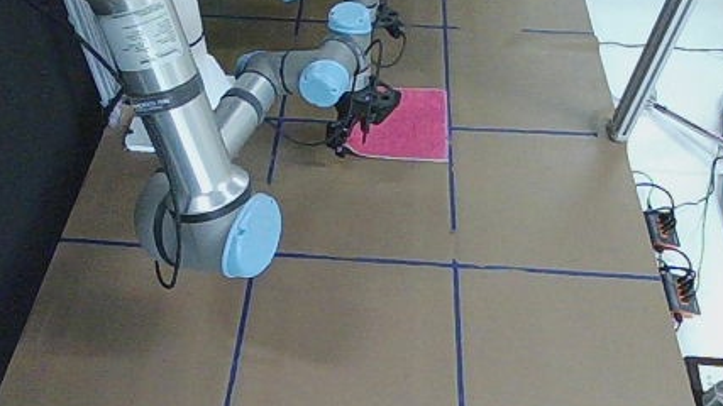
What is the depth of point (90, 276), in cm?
121.7
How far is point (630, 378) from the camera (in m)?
1.094
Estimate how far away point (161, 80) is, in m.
0.718
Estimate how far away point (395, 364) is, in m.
1.111
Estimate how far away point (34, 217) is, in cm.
136.1
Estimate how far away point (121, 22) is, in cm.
66.0
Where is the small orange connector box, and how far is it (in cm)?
(661, 222), 137.7 cm
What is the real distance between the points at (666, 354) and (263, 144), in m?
0.934
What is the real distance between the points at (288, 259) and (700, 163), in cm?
107.4
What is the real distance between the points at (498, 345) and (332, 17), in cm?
65.7
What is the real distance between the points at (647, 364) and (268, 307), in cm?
69.7
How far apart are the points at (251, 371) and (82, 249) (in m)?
0.452
